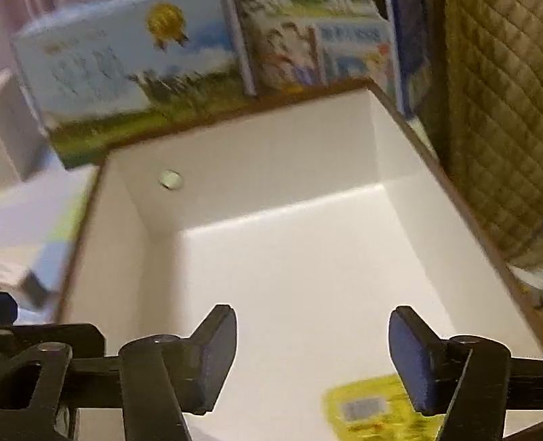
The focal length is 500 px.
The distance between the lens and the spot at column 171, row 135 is 17 inches.
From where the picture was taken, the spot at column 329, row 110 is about 17 inches away.
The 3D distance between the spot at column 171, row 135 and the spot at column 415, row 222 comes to 9 inches.
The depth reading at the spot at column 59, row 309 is 11 inches.
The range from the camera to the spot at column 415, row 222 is 16 inches.
